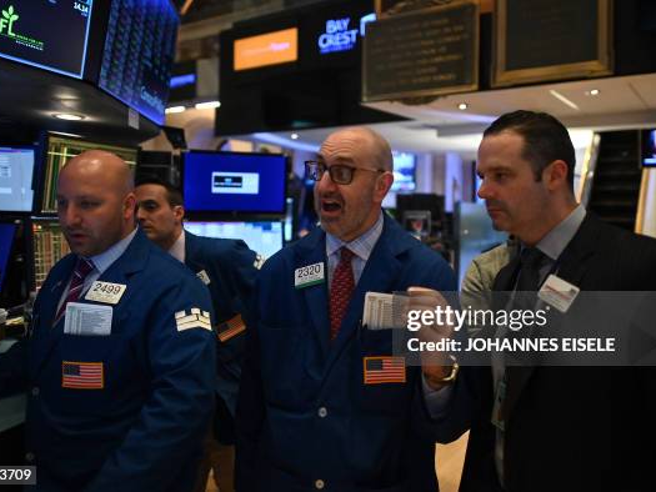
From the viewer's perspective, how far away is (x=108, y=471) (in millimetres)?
1437

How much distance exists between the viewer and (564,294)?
4.35 ft

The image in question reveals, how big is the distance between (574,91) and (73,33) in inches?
238

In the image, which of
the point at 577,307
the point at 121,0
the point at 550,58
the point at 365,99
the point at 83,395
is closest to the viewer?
the point at 577,307

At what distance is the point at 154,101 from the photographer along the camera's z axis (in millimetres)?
3221

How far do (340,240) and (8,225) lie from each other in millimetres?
1497

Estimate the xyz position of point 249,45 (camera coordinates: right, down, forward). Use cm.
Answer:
(-144, -367, 1062)

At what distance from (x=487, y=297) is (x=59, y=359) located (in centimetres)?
124

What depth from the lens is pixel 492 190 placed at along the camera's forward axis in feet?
4.93

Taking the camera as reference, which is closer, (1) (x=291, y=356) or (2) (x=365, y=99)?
(1) (x=291, y=356)

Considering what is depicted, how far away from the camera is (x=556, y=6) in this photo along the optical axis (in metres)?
5.89

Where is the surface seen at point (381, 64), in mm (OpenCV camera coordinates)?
(651, -2205, 7056)

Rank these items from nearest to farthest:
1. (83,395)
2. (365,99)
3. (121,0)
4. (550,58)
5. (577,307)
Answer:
(577,307) < (83,395) < (121,0) < (550,58) < (365,99)

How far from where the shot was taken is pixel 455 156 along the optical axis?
1580cm

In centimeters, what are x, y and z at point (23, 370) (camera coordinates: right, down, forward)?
(-96, 39, 183)

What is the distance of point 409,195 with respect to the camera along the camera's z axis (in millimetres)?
9526

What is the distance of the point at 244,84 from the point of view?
425 inches

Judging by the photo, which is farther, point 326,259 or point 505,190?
point 326,259

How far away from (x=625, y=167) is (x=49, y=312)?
8558 mm

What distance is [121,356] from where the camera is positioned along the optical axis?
5.22 feet

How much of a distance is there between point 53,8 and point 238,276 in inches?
55.9

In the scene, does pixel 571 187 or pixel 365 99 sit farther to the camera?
pixel 365 99

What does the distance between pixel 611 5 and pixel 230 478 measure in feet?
18.2
